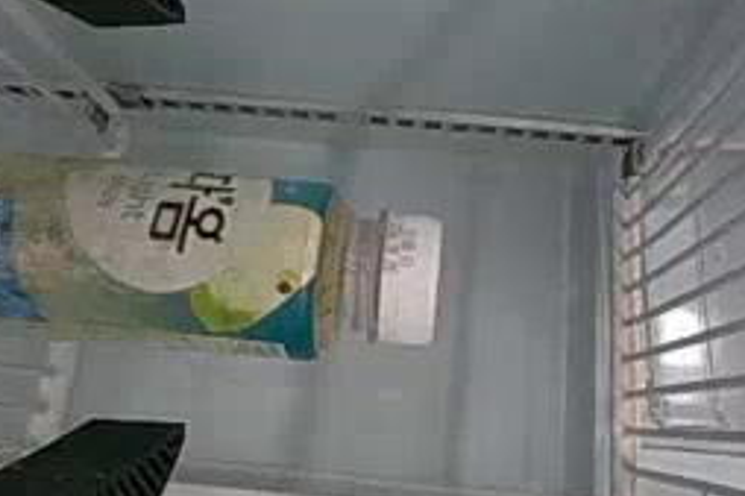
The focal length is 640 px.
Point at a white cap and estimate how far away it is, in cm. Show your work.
Location: (412, 230)
Endpoints: (403, 341), (413, 215)
Span in pixels = sqrt((413 - 403)^2 + (341 - 215)^2) = 126 px
Real span: about 3.7 cm
Depth = focal length * real span / span in pixels = 640 * 3.7 / 126 = 18.8 cm
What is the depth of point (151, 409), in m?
0.330
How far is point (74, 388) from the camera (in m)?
0.329
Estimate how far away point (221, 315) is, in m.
0.174
